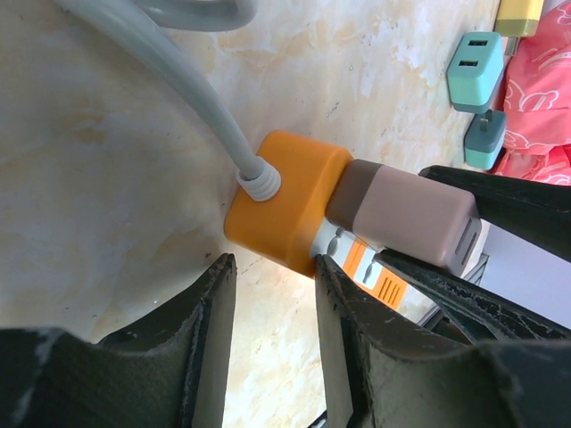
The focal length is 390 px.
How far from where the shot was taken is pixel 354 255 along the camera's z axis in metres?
0.176

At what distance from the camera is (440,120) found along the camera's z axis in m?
0.303

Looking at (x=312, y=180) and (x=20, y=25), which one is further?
(x=312, y=180)

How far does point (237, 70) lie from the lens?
130mm

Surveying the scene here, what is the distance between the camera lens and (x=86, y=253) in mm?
107

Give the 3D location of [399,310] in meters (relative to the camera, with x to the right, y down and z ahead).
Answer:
(0.111, 0.095, 0.380)

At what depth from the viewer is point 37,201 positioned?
92mm

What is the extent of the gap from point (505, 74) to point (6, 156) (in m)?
0.473

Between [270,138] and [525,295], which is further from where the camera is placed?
[525,295]

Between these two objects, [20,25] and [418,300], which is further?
[418,300]

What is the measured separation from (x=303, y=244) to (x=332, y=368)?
4.7cm

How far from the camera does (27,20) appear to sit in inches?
3.14

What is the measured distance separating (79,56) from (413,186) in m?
0.102

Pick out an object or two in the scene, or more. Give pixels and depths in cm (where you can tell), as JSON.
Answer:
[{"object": "strip", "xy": [287, 201], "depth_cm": 13.6}, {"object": "grey cable", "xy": [176, 80]}, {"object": "plug", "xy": [408, 214], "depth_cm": 12.5}]

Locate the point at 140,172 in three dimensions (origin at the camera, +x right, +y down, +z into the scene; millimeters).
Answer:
(-43, -12, 112)

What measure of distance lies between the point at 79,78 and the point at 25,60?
0.47 inches

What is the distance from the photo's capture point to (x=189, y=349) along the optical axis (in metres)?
0.071

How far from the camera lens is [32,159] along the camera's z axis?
8.8 centimetres
